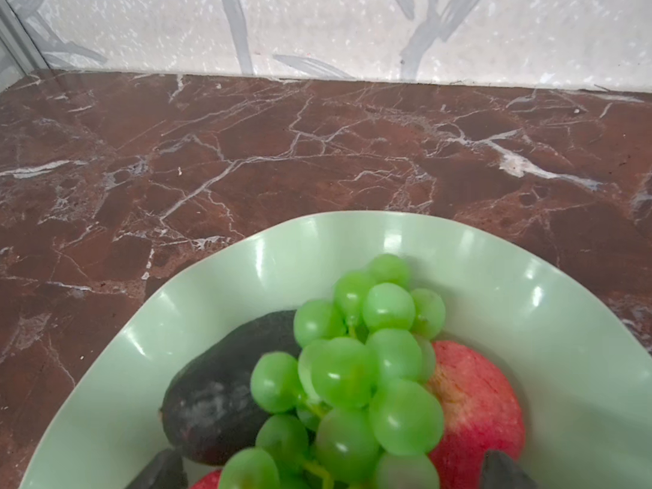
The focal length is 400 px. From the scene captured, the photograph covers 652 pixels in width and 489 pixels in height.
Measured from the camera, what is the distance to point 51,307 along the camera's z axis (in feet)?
0.943

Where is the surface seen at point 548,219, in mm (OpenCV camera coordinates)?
(143, -15, 261)

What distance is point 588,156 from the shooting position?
28.9 cm

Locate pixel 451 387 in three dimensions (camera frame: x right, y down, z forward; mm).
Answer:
(46, 49, 149)

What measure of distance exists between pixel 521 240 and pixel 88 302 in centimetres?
29.3

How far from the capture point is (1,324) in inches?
11.20

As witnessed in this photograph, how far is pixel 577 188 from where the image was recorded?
27.2 centimetres

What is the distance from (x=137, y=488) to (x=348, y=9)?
428mm

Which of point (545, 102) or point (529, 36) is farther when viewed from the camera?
point (529, 36)

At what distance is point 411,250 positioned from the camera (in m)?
0.190

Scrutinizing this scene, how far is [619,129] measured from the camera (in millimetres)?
301

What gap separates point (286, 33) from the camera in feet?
1.486

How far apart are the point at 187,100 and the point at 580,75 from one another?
39.5 cm

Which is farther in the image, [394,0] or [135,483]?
[394,0]

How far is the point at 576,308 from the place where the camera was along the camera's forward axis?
15.5cm

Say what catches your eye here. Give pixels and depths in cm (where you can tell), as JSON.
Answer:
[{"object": "fruit bowl", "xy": [574, 373], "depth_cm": 14.9}, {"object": "grapes", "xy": [355, 398]}]

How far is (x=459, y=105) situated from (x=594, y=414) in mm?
272

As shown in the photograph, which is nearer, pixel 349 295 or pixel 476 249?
pixel 349 295
